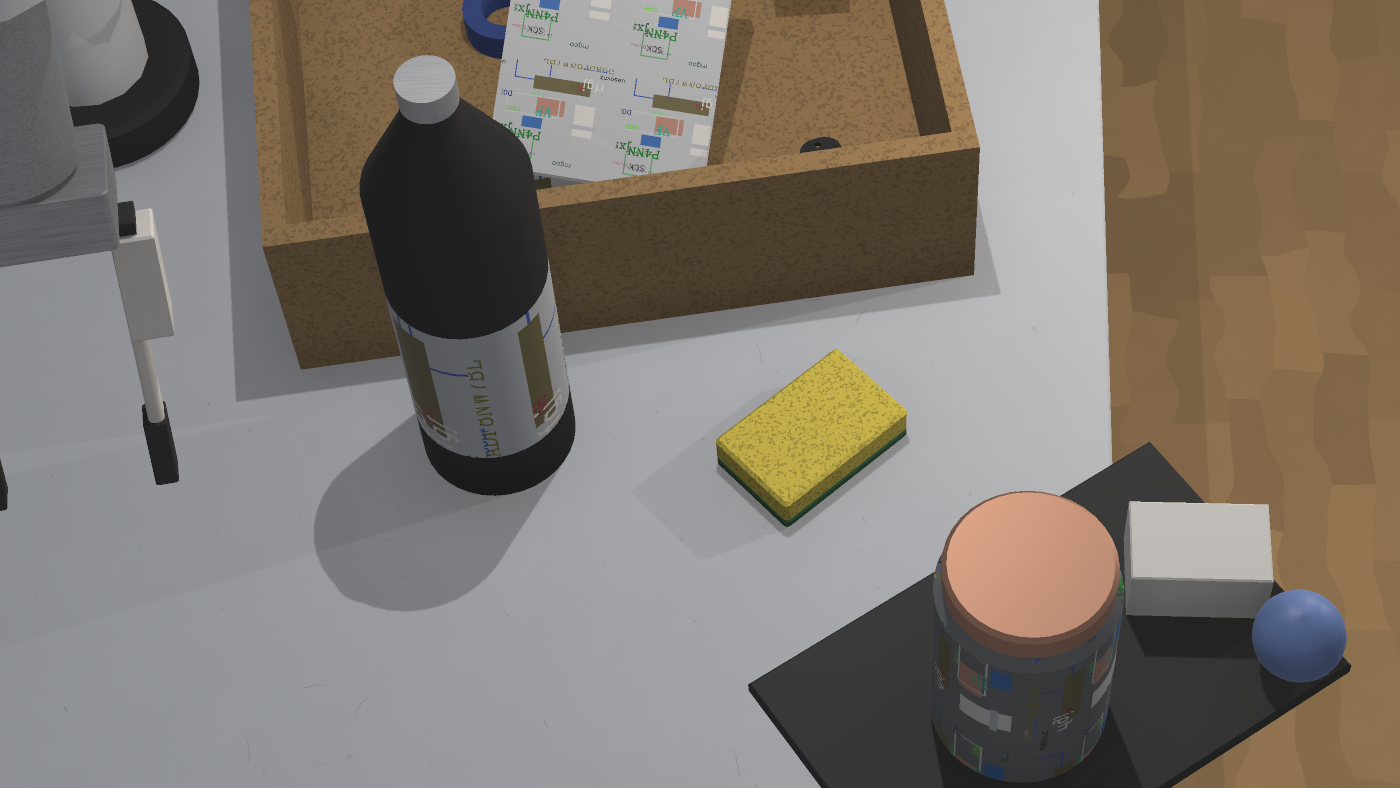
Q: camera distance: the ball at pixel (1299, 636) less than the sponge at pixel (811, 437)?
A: Yep.
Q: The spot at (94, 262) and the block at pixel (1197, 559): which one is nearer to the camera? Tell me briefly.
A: The block at pixel (1197, 559), it seems.
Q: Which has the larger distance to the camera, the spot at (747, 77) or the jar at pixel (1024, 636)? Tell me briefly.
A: That would be the spot at (747, 77).
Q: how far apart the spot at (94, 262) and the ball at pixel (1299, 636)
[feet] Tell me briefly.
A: Approximately 3 feet.
